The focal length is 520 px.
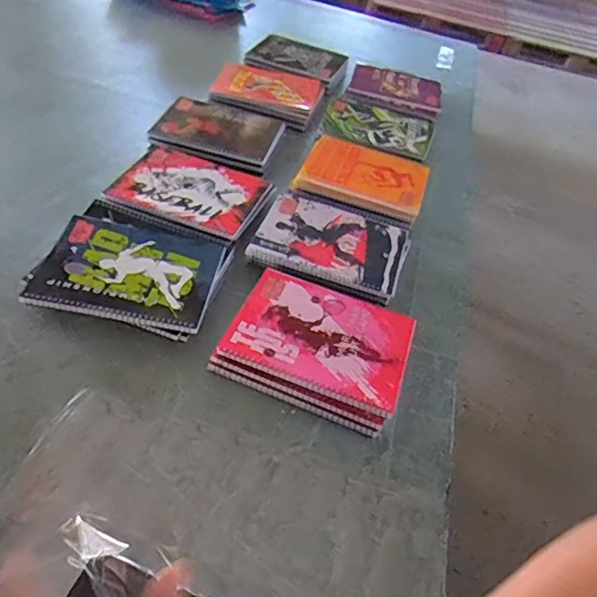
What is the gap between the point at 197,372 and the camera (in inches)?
22.43

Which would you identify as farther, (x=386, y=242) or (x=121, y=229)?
(x=386, y=242)

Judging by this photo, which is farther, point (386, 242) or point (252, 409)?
point (386, 242)

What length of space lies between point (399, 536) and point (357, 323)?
0.238m

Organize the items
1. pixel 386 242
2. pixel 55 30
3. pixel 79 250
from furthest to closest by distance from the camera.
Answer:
pixel 55 30
pixel 386 242
pixel 79 250

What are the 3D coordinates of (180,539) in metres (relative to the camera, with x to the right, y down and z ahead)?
(-0.101, 0.206, 0.445)

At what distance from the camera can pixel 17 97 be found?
1008mm

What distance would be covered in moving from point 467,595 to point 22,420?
1.296 m

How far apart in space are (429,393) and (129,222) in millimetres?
433

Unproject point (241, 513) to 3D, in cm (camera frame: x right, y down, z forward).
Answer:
(-5.2, 19.4, 47.0)

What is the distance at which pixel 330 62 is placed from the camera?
3.891ft

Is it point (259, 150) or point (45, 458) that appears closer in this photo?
point (45, 458)

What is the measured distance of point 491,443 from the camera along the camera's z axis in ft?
6.264

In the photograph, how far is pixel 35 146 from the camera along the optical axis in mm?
876

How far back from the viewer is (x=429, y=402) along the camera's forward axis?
0.588 meters

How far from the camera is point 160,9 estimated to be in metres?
1.378

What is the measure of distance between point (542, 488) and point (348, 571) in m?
1.803

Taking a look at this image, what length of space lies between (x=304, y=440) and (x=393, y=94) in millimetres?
828

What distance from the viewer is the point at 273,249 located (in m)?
0.689

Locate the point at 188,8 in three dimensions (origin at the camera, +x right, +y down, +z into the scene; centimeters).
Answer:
(-28.6, -75.7, 135.9)

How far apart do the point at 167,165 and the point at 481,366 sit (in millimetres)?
1494

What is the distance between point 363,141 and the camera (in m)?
0.949

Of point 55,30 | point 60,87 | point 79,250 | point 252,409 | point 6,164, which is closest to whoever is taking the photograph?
point 252,409
